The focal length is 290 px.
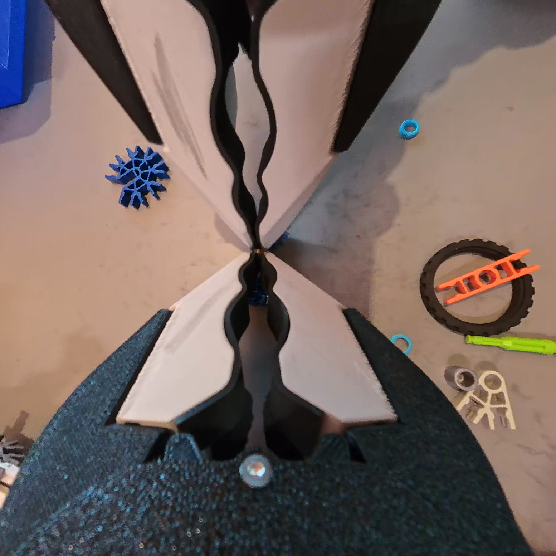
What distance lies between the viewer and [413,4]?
6.5 centimetres

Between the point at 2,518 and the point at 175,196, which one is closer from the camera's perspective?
the point at 2,518

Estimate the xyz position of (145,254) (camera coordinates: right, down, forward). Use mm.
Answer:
(-76, -13, 162)

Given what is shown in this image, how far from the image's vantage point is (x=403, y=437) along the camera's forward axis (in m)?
0.06

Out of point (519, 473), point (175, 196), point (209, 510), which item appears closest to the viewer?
point (209, 510)

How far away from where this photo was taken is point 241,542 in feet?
0.14

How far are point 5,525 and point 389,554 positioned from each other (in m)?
0.06

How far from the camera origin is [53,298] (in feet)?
0.53

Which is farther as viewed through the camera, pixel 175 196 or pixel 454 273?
pixel 175 196

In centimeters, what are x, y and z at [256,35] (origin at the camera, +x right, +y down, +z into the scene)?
(-0.5, -5.7, 7.0)

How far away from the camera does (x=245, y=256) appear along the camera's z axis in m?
0.13

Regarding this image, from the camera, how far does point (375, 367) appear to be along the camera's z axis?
0.08 metres

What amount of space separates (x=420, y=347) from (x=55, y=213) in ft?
0.72

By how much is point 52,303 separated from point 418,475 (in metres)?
0.19

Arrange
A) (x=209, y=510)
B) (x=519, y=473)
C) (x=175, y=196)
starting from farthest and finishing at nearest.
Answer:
1. (x=175, y=196)
2. (x=519, y=473)
3. (x=209, y=510)

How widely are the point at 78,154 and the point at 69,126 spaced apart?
23 mm

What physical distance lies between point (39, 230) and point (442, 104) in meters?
0.24

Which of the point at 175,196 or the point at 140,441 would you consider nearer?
the point at 140,441

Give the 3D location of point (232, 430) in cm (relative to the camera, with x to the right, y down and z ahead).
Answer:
(-2.2, 7.3, 13.5)

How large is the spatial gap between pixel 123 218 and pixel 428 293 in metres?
0.17

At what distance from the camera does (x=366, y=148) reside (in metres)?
0.16

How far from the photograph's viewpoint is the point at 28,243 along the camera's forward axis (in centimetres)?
17.0

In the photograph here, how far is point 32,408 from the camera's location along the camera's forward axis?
14.8 cm
